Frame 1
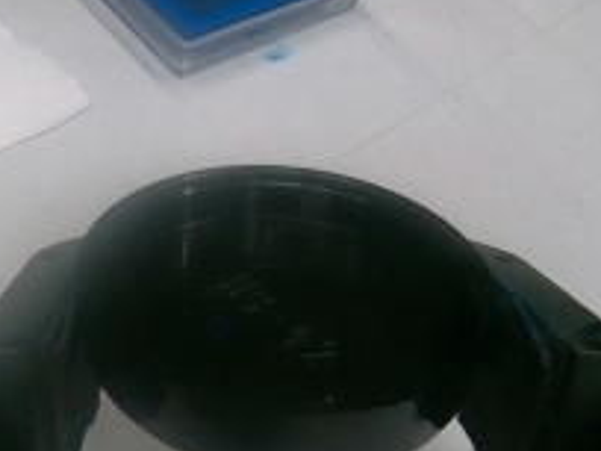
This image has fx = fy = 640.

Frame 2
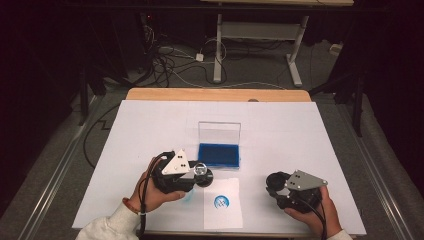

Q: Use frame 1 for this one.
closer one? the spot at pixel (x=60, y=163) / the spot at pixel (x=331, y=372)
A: The spot at pixel (x=331, y=372).
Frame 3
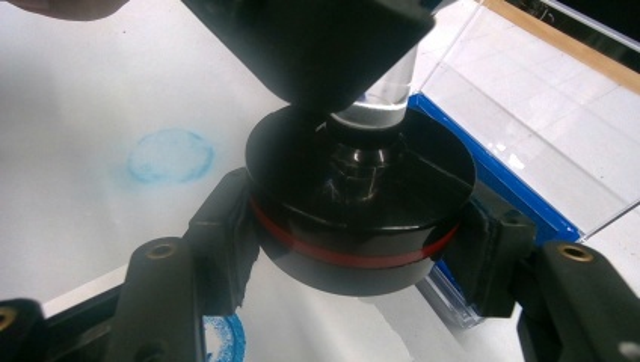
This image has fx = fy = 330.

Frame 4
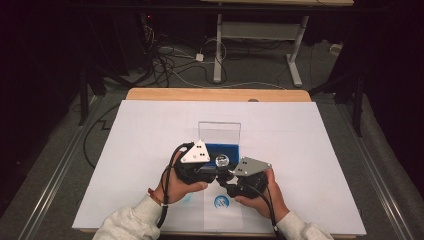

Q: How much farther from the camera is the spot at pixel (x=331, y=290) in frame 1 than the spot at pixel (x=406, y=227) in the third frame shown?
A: 2 centimetres.
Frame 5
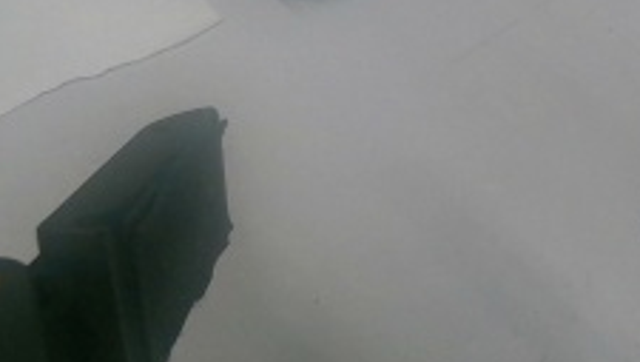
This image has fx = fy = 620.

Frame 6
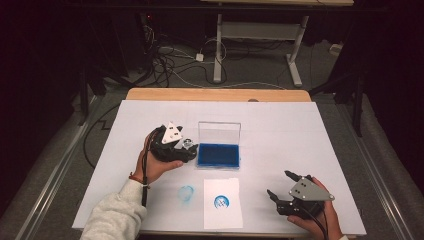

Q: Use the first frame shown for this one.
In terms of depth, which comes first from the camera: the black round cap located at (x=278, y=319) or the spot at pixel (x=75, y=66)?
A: The black round cap located at (x=278, y=319).
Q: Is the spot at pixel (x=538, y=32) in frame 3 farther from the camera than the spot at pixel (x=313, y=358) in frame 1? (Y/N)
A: Y.
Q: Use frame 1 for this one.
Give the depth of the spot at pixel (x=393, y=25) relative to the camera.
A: 26 centimetres.
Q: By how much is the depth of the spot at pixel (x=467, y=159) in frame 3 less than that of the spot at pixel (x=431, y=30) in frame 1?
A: 19 centimetres.
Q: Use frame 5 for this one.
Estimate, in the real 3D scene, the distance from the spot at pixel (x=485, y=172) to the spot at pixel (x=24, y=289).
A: 14 centimetres.
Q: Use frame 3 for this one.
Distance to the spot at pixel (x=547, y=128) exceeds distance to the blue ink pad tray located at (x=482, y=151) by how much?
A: 5 centimetres.
